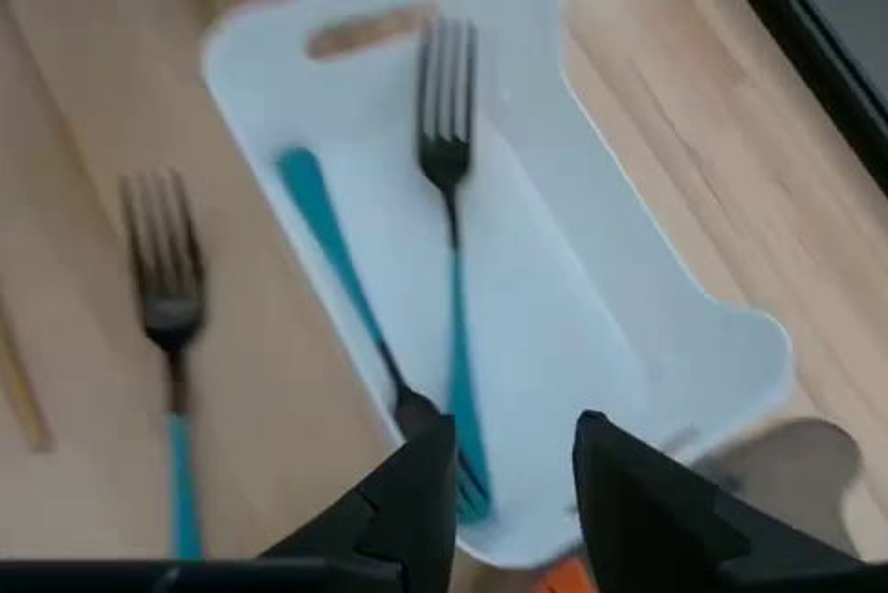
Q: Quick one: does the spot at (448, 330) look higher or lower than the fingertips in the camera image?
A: The spot at (448, 330) is higher in the camera image.
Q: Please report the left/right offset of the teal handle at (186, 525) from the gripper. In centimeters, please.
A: To be in line with the teal handle at (186, 525), the fingertips should slide 11.3 centimeters to the left.
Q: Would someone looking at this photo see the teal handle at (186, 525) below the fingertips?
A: Yes.
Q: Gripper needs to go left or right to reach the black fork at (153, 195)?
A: For alignment with the black fork at (153, 195), the direction of travel is left.
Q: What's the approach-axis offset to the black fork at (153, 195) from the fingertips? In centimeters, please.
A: Looking down the gripper's axis, the fingertips are behind the black fork at (153, 195) by 16.0 centimeters.
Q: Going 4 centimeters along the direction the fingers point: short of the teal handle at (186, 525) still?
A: yes
